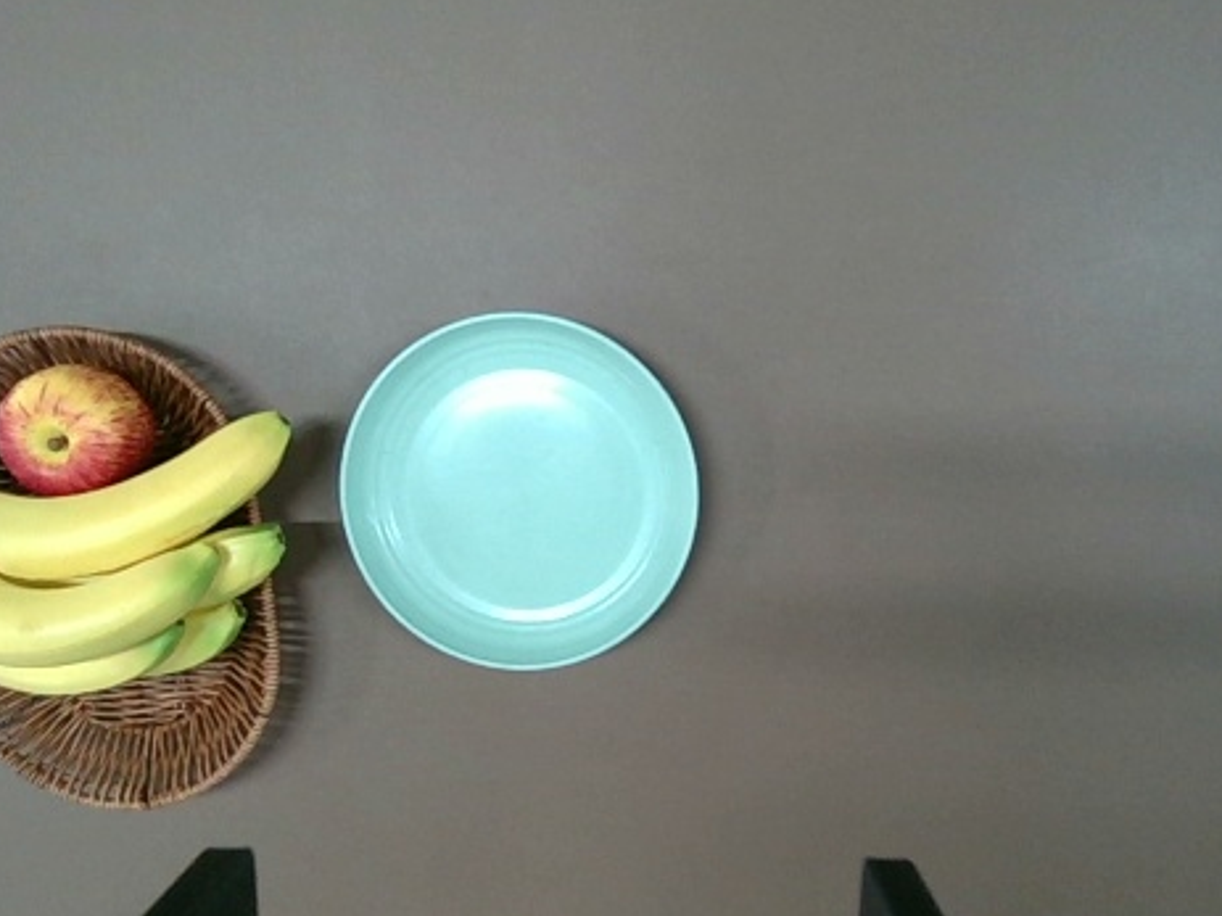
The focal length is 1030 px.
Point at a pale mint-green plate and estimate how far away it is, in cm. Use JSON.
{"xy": [521, 479], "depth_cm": 58.0}
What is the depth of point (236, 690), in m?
0.599
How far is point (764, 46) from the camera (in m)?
0.538
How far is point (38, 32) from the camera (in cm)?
55.5
